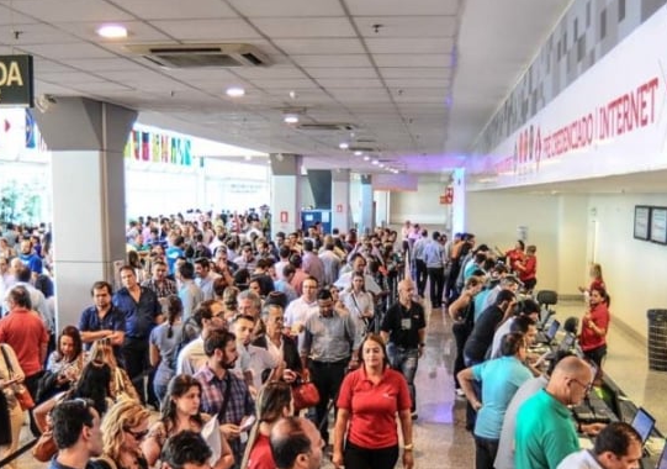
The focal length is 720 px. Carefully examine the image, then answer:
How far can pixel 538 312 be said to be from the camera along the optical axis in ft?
29.7

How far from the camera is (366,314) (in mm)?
8580

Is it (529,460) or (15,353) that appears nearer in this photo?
(529,460)

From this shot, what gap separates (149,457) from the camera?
154 inches

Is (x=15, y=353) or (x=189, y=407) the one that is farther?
(x=15, y=353)

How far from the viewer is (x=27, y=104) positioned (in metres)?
5.39

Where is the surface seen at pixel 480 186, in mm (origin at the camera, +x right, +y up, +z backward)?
(3260, 1050, -15997)

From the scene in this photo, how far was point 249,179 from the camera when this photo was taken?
46160mm

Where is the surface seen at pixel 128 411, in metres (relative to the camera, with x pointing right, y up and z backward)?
(-1.11, -0.96, -3.88)

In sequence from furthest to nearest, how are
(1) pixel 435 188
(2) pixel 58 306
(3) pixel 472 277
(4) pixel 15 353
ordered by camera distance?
(1) pixel 435 188
(2) pixel 58 306
(3) pixel 472 277
(4) pixel 15 353

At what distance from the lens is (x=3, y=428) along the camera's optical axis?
5833 millimetres

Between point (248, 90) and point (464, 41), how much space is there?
3997 millimetres

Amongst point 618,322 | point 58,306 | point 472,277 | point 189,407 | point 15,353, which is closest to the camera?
point 189,407

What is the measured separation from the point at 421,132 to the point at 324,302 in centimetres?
1093

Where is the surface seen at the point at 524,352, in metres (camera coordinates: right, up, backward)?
(1.44, -0.89, -5.41)

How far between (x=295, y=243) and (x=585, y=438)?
9929 millimetres

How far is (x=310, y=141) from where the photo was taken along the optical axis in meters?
19.8

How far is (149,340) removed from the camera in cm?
755

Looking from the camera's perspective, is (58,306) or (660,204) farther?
(660,204)

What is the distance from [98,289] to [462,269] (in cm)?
631

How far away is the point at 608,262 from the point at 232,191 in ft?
103

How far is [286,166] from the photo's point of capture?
25.1 m

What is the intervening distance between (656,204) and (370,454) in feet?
32.0
